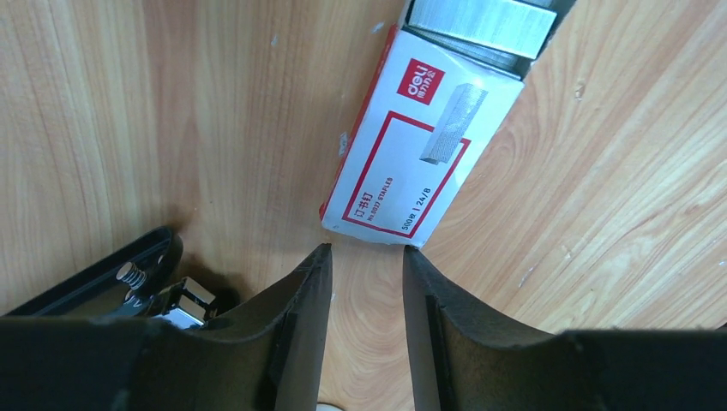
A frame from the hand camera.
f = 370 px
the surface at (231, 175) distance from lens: 131 mm
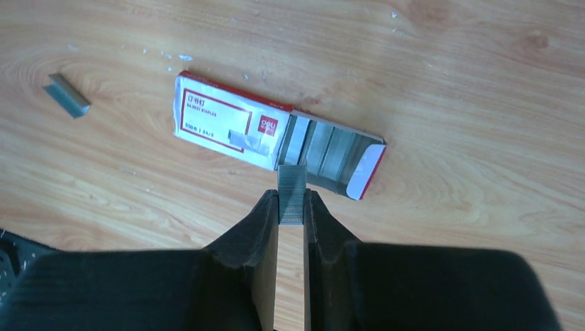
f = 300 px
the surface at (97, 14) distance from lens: 174 mm
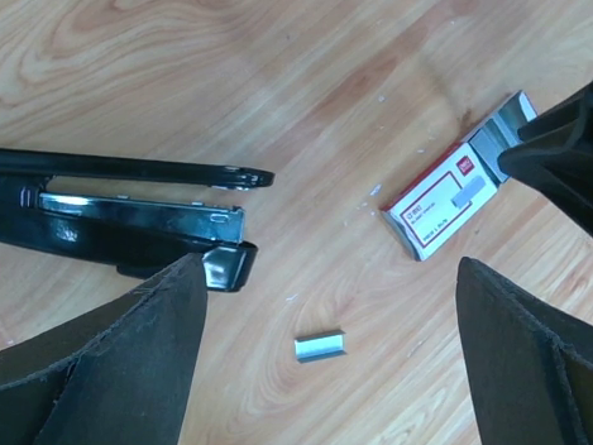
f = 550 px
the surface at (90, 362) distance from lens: 82 mm
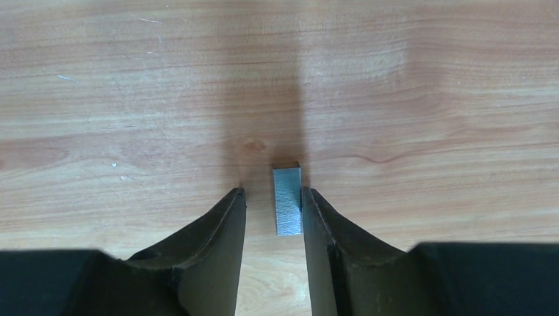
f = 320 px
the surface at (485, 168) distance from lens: 159 mm
